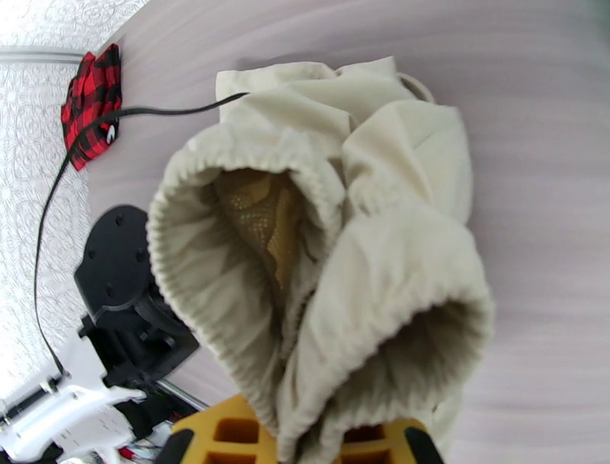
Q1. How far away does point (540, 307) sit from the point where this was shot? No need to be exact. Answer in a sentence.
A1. The depth of point (540, 307) is 20 centimeters.

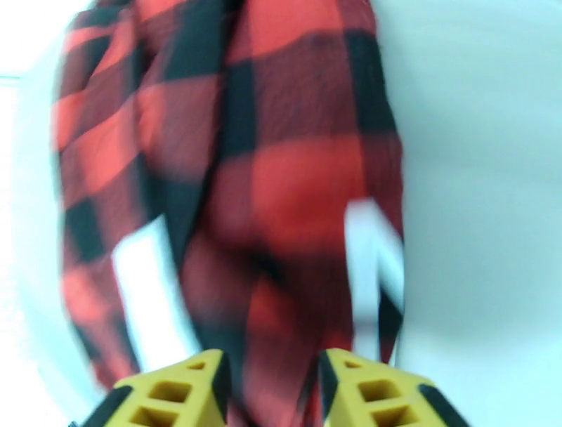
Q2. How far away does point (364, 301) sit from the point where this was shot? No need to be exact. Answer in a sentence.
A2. The depth of point (364, 301) is 10 centimeters.

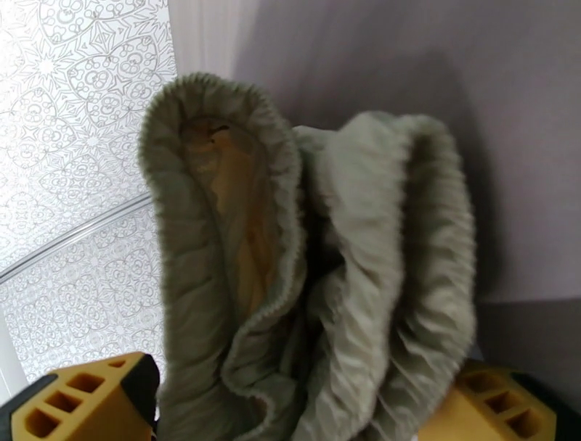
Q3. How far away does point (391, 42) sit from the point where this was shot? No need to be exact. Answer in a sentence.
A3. The depth of point (391, 42) is 6 centimeters.

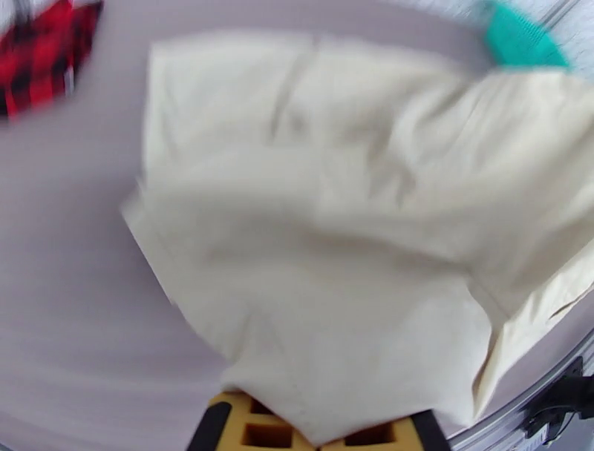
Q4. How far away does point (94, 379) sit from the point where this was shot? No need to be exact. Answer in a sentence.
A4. The depth of point (94, 379) is 20 centimeters.

